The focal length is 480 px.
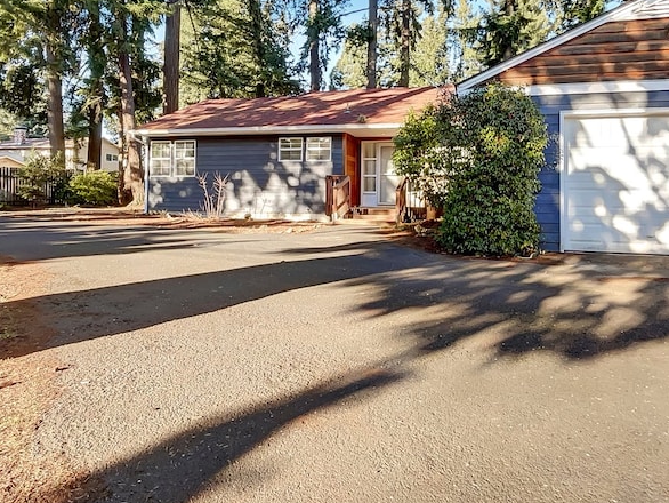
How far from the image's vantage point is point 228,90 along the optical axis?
68.3 feet

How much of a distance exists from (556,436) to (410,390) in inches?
33.0

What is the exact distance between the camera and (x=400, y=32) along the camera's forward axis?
20.3m

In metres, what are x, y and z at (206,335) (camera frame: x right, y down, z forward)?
(-1.01, 0.63, 3.97)

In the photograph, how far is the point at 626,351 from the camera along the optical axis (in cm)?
358

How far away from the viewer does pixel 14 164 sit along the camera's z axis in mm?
39573

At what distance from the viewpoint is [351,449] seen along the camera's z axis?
7.94 feet

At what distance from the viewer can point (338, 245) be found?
27.5 ft

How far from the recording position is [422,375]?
3224 millimetres

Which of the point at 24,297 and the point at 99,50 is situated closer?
the point at 24,297

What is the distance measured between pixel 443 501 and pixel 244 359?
1.83 metres

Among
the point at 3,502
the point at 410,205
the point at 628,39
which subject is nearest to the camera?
the point at 3,502

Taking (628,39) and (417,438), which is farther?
(628,39)

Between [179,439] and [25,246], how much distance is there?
6972mm

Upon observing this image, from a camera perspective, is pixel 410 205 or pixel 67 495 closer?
pixel 67 495

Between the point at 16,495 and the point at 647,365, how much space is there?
3.66 m

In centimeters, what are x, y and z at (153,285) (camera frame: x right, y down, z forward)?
(-199, 32, 547)

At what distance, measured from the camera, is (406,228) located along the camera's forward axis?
10283 millimetres

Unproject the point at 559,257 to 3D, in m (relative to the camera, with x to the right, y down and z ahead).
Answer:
(3.43, 0.05, 7.13)

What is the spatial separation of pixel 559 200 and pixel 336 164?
657 cm

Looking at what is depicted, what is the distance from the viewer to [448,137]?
734 cm

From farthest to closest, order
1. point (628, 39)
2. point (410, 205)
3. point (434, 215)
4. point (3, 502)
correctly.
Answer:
point (410, 205), point (434, 215), point (628, 39), point (3, 502)

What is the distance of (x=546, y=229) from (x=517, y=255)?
782mm
